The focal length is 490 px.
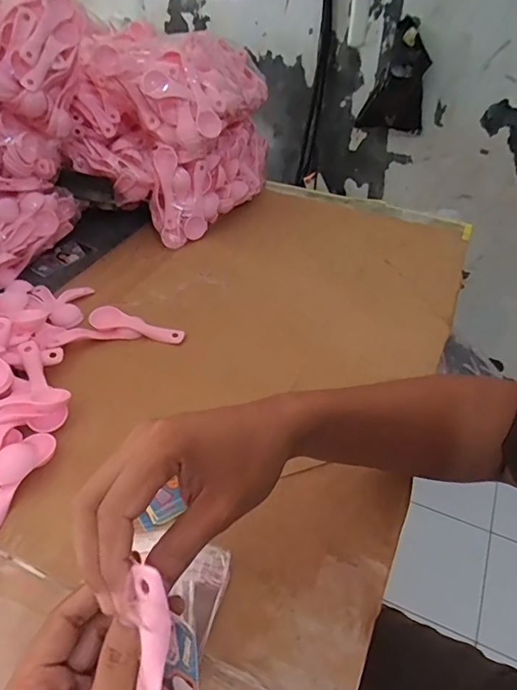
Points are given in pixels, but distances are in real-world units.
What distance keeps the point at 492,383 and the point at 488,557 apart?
0.942 m

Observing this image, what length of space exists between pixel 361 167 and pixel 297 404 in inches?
41.66

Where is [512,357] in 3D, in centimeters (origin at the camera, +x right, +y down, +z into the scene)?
(71.9, 3.6, 138.4)

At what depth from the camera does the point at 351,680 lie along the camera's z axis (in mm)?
332

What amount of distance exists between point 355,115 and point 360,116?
0.016m

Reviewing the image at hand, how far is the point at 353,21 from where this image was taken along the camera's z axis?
0.964 meters

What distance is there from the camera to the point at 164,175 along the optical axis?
71.2 centimetres

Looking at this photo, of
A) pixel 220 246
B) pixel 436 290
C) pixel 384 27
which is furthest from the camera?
pixel 384 27

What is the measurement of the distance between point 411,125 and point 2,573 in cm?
114.8

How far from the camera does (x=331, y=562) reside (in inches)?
15.24

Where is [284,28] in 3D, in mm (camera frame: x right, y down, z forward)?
(60, -727, 1121)

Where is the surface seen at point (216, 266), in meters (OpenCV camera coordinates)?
(-0.060, -0.112, 0.703)

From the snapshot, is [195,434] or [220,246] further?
[220,246]

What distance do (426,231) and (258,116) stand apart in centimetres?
66.7

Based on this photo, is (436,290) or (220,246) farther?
(220,246)

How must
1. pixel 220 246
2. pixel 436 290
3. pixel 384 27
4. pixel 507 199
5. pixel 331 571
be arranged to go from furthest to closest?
pixel 507 199
pixel 384 27
pixel 220 246
pixel 436 290
pixel 331 571

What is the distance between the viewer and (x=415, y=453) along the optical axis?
398 millimetres

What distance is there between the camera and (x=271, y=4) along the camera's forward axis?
110.1 centimetres

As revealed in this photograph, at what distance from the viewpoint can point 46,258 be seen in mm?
733

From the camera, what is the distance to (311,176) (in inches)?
48.44

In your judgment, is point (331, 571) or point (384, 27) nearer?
point (331, 571)

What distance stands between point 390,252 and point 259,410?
1.682 ft

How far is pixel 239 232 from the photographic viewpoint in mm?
776
